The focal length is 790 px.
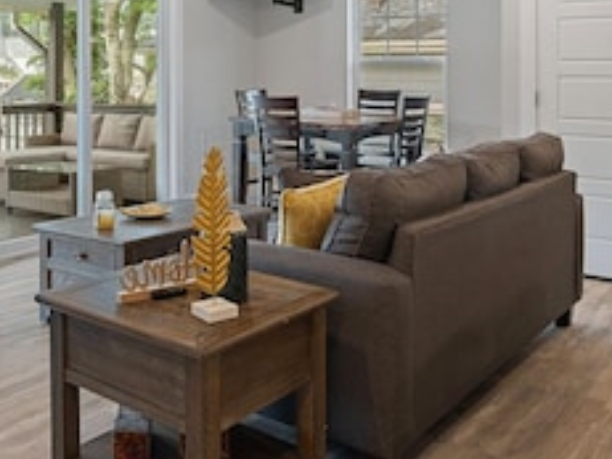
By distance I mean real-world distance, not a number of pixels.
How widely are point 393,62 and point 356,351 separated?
4516 millimetres

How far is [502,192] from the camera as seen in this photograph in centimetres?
340

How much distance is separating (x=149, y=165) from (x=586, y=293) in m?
3.37

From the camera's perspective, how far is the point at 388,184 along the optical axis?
2699mm

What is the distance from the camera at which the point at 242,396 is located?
221 cm

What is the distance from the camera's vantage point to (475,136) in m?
6.31

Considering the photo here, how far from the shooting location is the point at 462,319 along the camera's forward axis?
3010 mm

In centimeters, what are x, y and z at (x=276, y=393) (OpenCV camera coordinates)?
(-9, 45, 236)

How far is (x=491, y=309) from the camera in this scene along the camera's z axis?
3.25 metres

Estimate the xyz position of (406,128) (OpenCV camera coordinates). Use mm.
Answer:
(736, -769, 5923)

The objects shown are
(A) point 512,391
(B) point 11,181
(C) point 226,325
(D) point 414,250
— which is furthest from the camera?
(B) point 11,181

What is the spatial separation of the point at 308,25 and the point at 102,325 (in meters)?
5.19

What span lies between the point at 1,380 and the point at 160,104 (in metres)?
3.46

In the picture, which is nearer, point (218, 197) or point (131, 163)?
point (218, 197)

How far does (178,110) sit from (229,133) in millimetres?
657

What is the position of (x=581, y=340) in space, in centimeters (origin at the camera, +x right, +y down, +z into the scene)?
(132, 51, 415)

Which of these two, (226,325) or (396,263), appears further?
(396,263)

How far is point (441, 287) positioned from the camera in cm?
282

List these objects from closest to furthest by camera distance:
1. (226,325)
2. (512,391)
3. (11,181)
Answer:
1. (226,325)
2. (512,391)
3. (11,181)

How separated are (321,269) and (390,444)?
0.57 meters

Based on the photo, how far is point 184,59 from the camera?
6.39 m

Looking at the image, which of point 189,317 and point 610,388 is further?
point 610,388

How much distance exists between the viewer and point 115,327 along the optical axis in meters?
2.16
